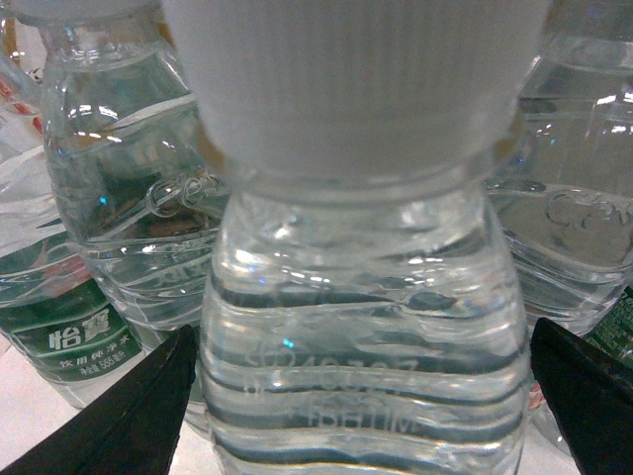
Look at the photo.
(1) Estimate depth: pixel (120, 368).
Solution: approximately 7.4 inches
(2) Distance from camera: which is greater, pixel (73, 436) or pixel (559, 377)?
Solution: pixel (559, 377)
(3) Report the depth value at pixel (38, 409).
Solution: approximately 9.7 inches
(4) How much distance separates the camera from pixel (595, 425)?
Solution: approximately 3.1 inches
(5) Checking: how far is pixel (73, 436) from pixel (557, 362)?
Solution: approximately 3.8 inches
